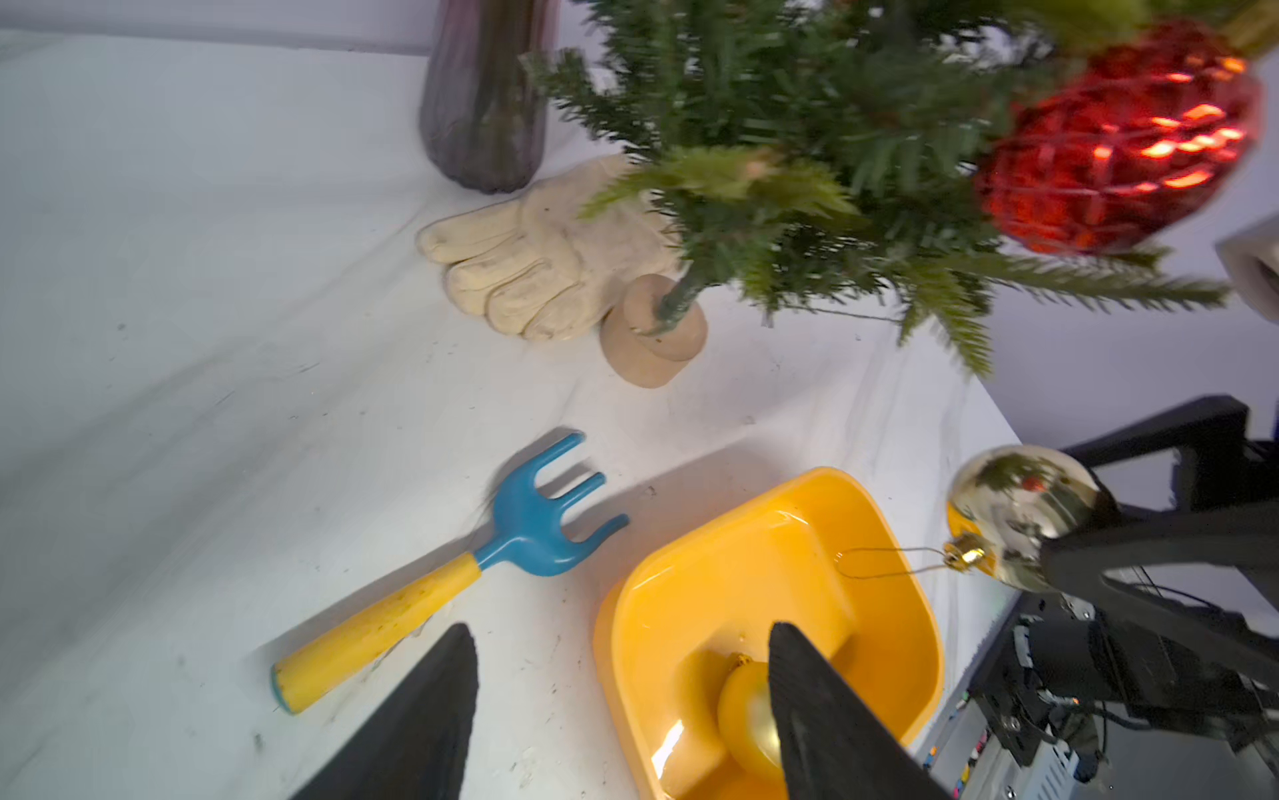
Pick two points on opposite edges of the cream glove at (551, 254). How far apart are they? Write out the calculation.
Real span ≈ 13.3 cm
Opposite edges: (527, 193), (583, 332)
Apparent span = √((583 − 527)² + (332 − 193)²) = 150 px
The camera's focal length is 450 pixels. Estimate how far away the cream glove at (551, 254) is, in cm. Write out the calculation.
Depth = focal length × real span ÷ apparent span = 450 × 13.3 ÷ 150 = 39.9 cm
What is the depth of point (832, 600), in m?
0.381
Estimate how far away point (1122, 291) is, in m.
0.180
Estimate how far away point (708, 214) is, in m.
0.181
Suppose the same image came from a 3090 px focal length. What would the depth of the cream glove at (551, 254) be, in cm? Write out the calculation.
Depth = focal length × real span ÷ apparent span = 3090 × 13.3 ÷ 150 = 274.0 cm
